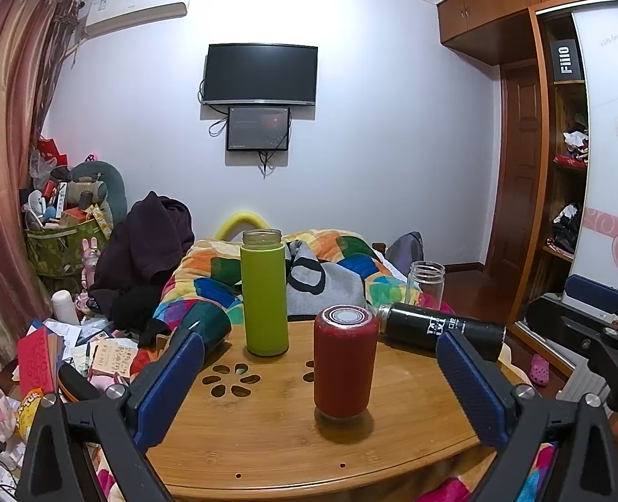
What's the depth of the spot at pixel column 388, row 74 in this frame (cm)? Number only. 177.9
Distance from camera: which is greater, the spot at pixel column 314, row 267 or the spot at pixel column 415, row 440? spot at pixel column 314, row 267
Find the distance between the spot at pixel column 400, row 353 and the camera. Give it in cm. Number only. 40.5
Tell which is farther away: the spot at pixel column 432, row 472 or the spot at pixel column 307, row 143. spot at pixel column 307, row 143
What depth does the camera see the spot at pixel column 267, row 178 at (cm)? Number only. 187.4
